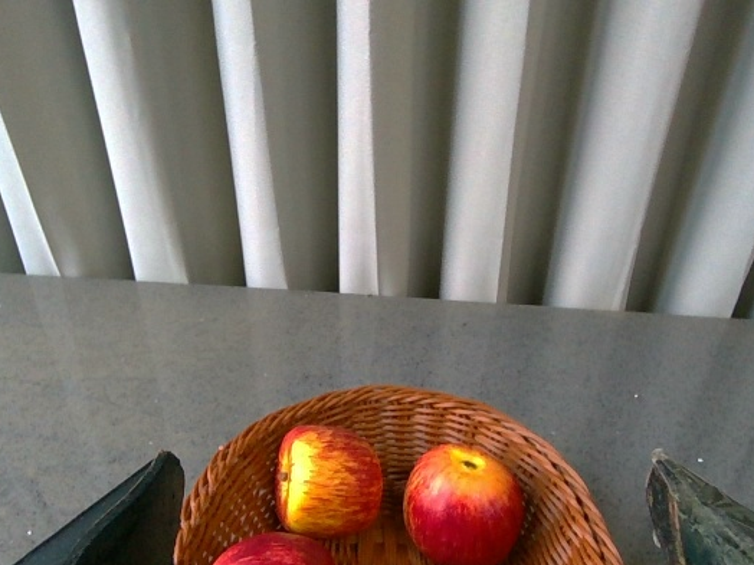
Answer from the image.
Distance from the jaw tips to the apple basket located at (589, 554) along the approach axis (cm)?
12.7

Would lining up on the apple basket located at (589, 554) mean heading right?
Yep.

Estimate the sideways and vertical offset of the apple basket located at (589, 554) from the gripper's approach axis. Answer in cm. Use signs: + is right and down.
(11.2, 17.0)

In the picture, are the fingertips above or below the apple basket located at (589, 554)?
Above.

